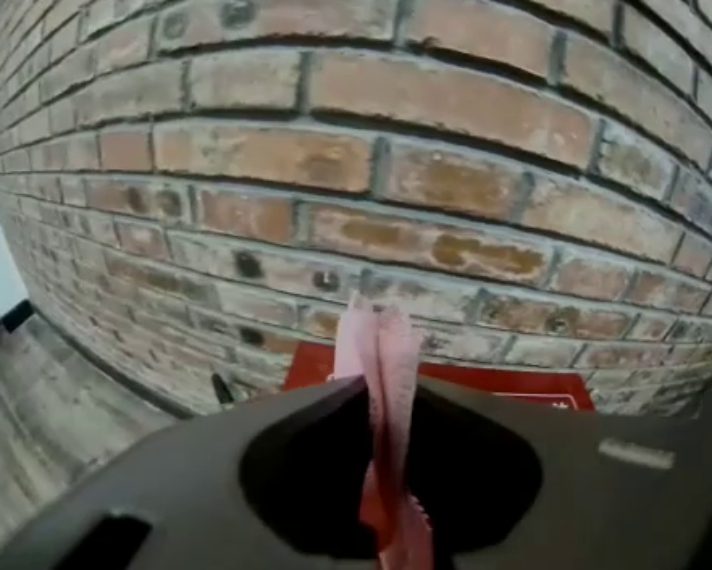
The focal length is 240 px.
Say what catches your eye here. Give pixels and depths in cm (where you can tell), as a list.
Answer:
- box (496,380): 24.4 cm
- cloth (378,349)

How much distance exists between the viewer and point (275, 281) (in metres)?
0.264

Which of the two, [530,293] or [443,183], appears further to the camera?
[530,293]

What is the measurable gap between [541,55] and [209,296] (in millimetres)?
429

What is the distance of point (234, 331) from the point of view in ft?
1.080

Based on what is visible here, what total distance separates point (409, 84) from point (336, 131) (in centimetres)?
6.7

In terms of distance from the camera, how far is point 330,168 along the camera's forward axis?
188mm

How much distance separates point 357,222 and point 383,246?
3.3 cm

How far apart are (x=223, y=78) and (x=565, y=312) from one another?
1.382 feet

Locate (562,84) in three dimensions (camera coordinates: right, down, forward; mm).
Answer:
(160, -152, 113)

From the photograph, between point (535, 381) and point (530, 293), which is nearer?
point (530, 293)

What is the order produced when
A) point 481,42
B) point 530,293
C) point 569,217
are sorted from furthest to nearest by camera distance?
point 530,293 > point 569,217 > point 481,42

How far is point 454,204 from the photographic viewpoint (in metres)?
0.186

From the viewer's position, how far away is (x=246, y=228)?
23.3cm

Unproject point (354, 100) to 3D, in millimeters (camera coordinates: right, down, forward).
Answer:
(-3, -139, 155)

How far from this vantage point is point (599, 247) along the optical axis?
17.8 centimetres

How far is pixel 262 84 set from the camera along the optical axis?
6.13 inches

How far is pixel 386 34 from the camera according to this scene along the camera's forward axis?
123 mm
